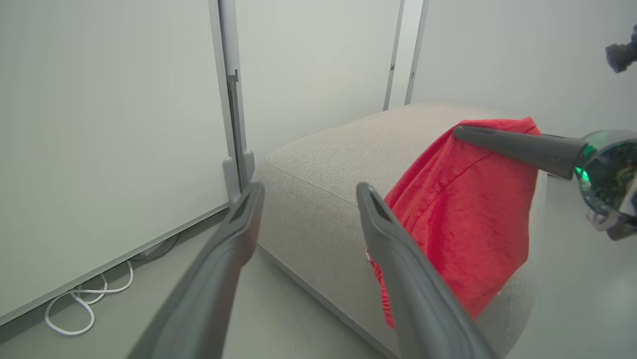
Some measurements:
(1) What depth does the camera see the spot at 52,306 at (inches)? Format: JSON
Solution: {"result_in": 21.8}
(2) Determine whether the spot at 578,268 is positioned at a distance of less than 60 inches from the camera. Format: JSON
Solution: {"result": true}
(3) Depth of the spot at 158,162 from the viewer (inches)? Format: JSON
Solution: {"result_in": 24.4}
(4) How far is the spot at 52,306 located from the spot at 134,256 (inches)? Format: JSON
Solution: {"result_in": 7.9}
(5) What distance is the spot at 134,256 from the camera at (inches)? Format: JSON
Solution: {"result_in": 26.9}
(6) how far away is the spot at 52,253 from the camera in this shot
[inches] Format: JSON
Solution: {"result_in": 19.5}
